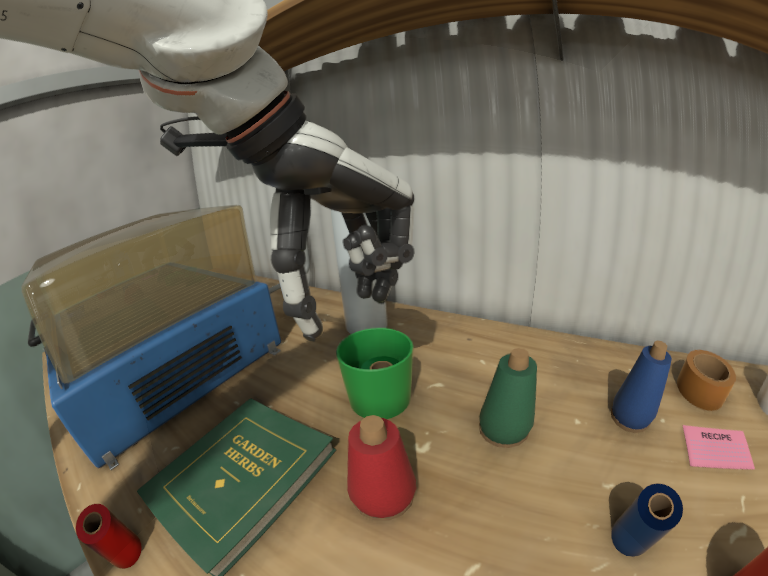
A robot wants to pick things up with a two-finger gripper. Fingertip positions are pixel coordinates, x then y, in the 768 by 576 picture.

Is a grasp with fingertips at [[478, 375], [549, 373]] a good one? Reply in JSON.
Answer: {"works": true}

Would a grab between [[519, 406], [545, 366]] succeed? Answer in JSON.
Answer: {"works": false, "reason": "slips"}

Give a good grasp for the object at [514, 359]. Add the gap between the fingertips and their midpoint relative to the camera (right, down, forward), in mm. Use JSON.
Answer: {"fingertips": [[484, 375], [544, 385]], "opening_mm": 69, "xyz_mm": [143, 101, 320]}

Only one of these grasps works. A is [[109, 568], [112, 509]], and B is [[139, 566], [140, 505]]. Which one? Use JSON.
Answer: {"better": "A", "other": "misses"}

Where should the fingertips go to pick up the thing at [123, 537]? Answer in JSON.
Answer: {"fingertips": [[94, 560], [125, 514]]}

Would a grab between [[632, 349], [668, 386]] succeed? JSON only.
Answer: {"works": true}

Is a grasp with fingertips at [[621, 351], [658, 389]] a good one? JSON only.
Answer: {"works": false, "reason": "slips"}

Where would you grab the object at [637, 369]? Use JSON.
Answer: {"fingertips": [[629, 359], [673, 378]]}

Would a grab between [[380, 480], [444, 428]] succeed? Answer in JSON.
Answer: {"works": false, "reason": "slips"}

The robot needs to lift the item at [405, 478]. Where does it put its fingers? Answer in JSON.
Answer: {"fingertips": [[337, 458], [415, 448]]}

